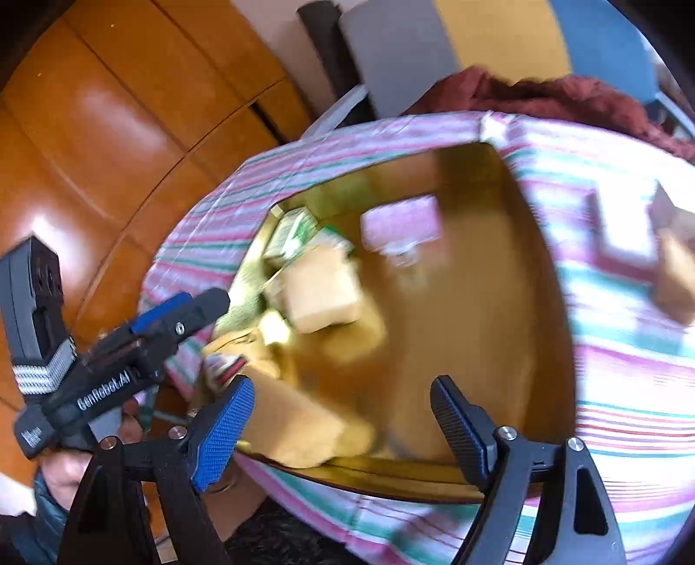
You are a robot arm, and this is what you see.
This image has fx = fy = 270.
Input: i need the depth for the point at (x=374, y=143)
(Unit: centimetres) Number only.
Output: 39.3
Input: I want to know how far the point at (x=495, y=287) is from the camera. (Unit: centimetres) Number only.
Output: 18.2
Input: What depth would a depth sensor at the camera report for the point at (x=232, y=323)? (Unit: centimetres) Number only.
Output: 25.3
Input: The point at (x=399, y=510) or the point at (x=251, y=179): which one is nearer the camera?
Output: point at (x=399, y=510)
